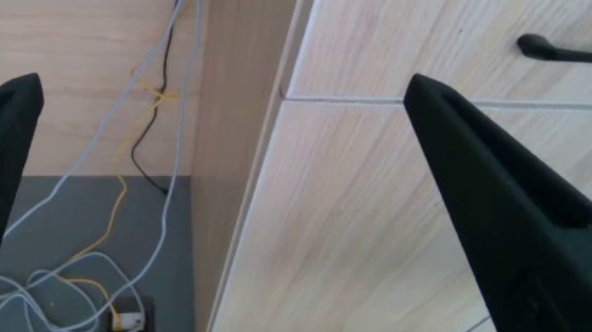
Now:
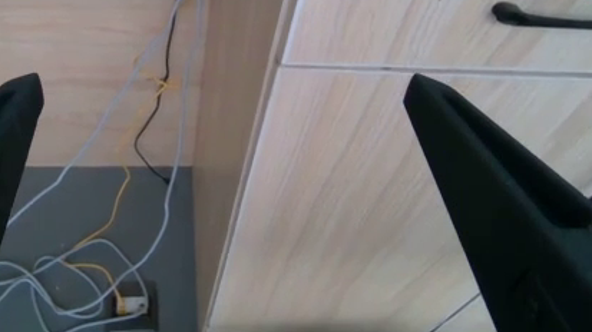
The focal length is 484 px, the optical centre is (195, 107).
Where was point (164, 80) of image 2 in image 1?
[161, 92]
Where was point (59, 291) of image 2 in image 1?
[54, 307]
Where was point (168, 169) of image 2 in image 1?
[166, 180]
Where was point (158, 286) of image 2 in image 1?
[155, 302]
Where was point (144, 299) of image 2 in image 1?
[140, 315]
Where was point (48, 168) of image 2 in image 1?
[44, 177]
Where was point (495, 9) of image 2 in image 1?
[520, 41]
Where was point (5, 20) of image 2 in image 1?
out of view
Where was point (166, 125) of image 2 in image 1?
[164, 135]
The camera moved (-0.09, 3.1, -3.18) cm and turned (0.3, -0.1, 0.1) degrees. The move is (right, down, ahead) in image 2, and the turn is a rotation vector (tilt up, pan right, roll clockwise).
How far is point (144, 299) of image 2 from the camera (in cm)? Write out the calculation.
Match in image 1: (140, 315)
Lens distortion: small
With the camera's turn undone = (140, 315) rotated by (-0.3, 0.1, -0.1) degrees = (141, 318)
Shift in y = 318 - 299 = 19 px
Pixels from centre = 318 - 107 = 211 px
Depth = (focal length * move down - pixels from centre * move ahead) / shift = (484 * 3.1 - 211 * (-3.18)) / 19 = (1500.4 - (-670.98)) / 19 = 2171.38 / 19 = 114.3 cm
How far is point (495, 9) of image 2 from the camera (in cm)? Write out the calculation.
Match in image 1: (520, 41)
Lens distortion: small
With the camera's turn undone = (520, 41) rotated by (-0.3, 0.1, -0.1) degrees = (521, 43)
Shift in y = 43 - 9 = 34 px
Pixels from centre = 43 - 107 = -64 px
Depth = (focal length * move down - pixels from centre * move ahead) / shift = (484 * 3.1 - (-64) * (-3.18)) / 34 = (1500.4 - 203.52) / 34 = 1296.88 / 34 = 38.1 cm
